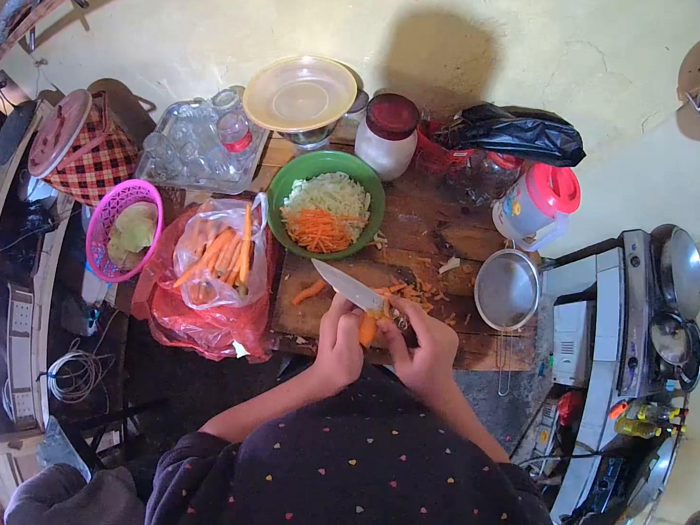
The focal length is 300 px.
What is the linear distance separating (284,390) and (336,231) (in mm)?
355

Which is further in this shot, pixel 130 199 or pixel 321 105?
pixel 130 199

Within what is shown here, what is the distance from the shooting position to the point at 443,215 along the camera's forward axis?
68.1 cm

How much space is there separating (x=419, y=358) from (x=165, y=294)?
0.564 meters

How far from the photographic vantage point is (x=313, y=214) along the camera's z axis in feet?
1.948

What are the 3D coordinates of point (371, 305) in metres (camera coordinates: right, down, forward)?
(0.023, 0.046, 0.311)

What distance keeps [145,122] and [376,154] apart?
97.0 cm

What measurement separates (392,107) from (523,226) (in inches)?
14.46

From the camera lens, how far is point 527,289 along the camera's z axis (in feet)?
1.945

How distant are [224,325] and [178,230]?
25.7 centimetres

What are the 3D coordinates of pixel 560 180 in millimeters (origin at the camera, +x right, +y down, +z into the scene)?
(406, -159, 447)

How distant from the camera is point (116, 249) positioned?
546 millimetres

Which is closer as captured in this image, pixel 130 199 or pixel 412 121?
pixel 412 121

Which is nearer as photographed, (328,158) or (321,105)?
(321,105)

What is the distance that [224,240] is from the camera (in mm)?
596

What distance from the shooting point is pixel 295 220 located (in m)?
0.612

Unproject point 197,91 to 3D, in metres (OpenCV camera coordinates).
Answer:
(-0.441, -0.493, 0.663)

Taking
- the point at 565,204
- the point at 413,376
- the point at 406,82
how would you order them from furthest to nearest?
the point at 406,82 → the point at 565,204 → the point at 413,376

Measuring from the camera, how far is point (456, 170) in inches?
27.05

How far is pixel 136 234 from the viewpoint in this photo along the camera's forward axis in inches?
20.86

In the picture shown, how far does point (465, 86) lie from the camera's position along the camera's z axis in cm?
53.0

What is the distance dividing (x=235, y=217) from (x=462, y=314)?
0.548m

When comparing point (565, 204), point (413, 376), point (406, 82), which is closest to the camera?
point (413, 376)
